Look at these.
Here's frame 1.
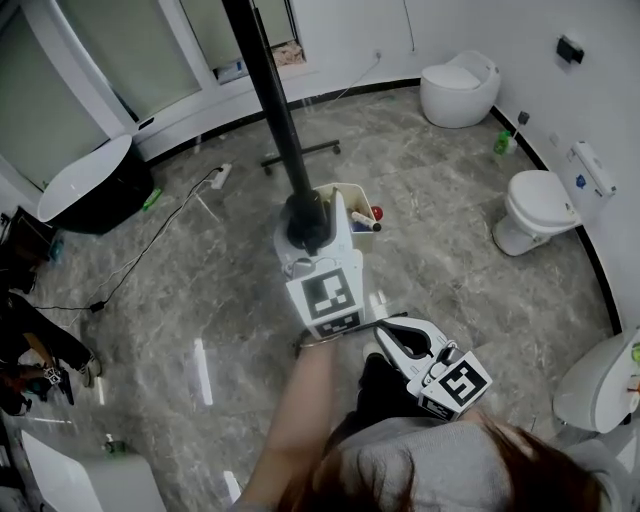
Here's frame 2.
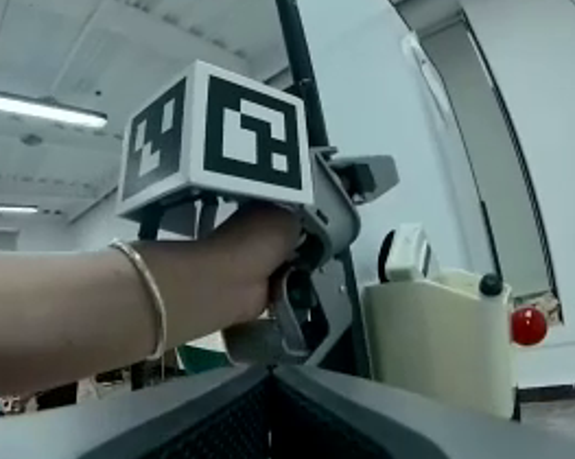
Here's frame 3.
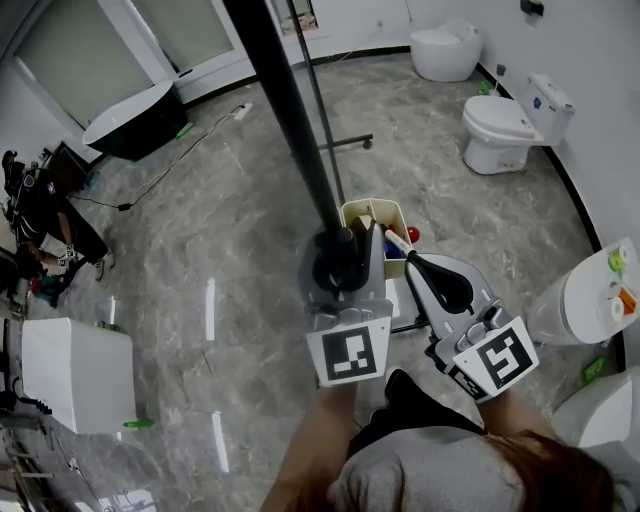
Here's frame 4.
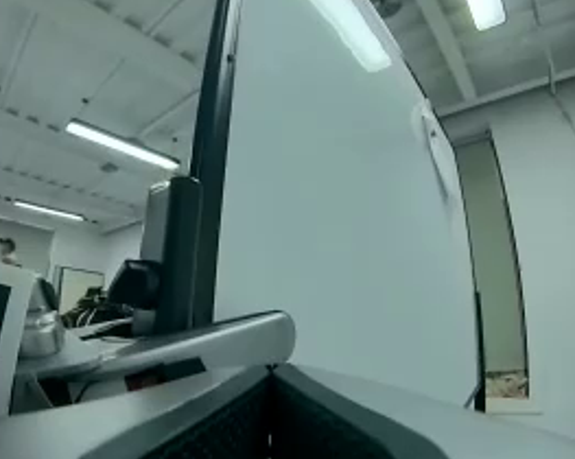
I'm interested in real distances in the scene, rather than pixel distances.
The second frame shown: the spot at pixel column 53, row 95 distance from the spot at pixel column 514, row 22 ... 133.6 inches
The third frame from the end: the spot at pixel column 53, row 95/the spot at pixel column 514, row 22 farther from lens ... The spot at pixel column 53, row 95
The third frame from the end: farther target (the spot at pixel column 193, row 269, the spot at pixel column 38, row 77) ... The spot at pixel column 38, row 77
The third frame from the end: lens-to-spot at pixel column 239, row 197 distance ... 5.6 inches
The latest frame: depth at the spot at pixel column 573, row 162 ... 72.4 inches
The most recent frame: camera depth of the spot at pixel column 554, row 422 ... 64.7 inches
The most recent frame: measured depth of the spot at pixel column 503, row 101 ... 87.7 inches
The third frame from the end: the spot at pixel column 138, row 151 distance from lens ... 6.1 inches
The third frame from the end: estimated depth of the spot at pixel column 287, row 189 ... 5.9 inches
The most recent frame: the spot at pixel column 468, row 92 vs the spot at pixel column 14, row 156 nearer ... The spot at pixel column 468, row 92
